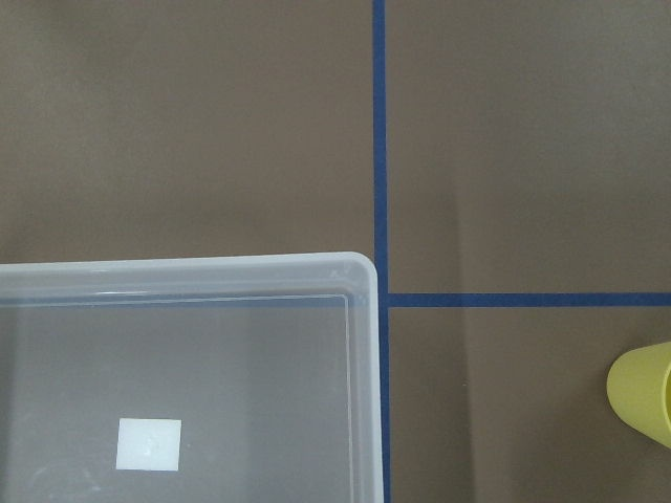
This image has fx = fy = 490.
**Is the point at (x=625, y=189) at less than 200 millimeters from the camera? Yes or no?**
No.

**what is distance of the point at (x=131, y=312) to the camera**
368 millimeters.

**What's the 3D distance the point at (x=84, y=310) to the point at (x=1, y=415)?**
96 millimeters.

